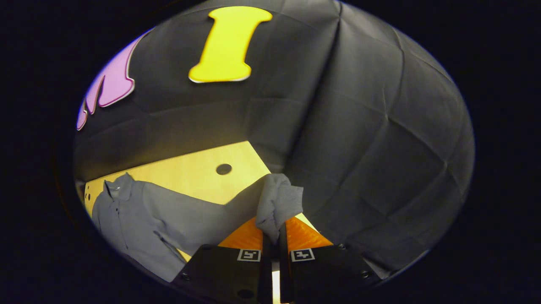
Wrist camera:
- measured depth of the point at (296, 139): 551 mm
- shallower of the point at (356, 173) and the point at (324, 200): the point at (356, 173)
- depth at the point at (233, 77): 312 mm
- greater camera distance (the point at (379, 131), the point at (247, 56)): the point at (379, 131)
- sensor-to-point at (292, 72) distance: 378 mm
